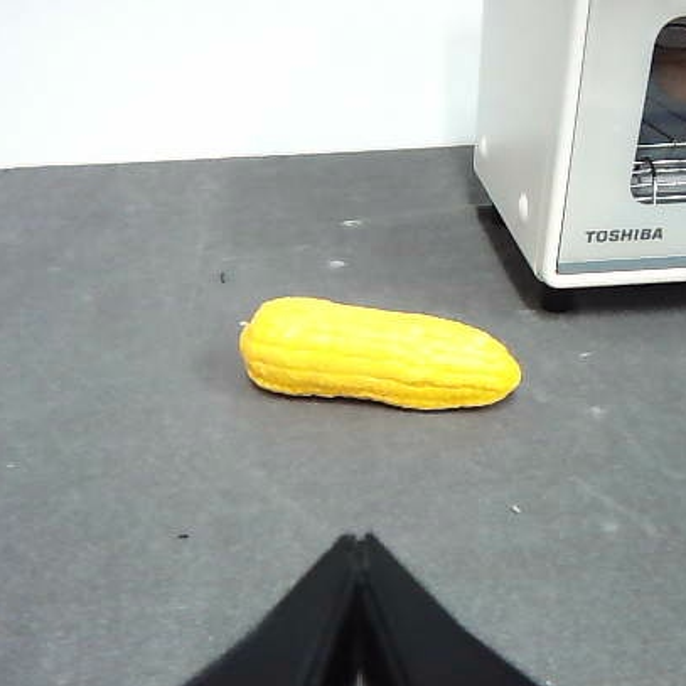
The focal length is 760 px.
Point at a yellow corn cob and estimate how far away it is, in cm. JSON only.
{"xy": [304, 346], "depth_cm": 35.5}
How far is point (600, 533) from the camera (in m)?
0.29
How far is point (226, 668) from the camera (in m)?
0.09
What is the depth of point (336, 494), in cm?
31.7
